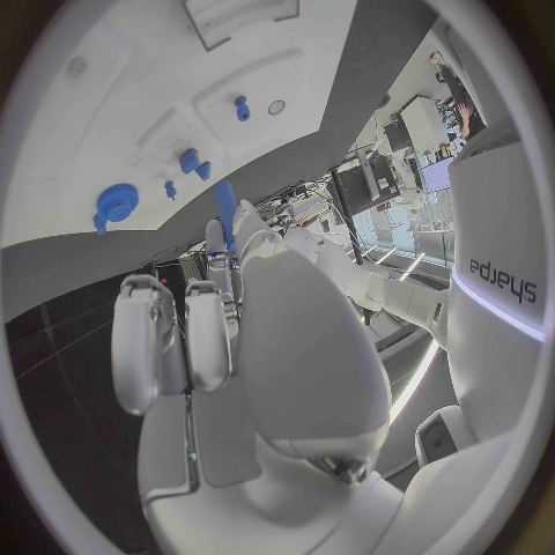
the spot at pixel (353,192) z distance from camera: 43 inches
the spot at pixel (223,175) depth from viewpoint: 10 inches
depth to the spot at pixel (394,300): 14 inches
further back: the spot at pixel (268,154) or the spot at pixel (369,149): the spot at pixel (369,149)
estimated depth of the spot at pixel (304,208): 34 inches
